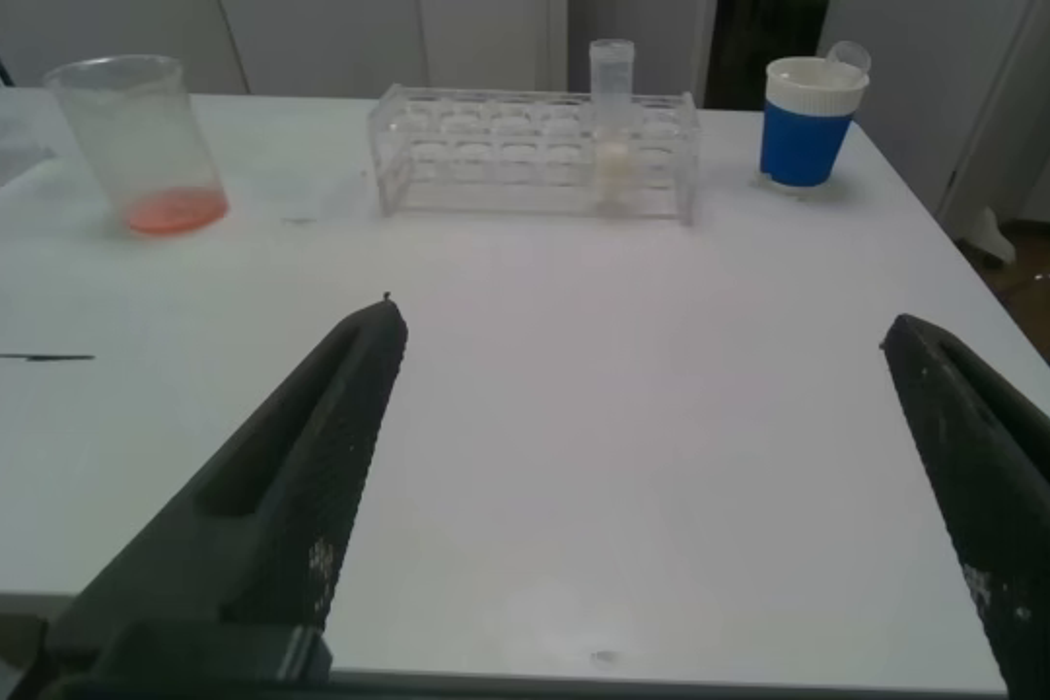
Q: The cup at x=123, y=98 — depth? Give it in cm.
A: 39.4
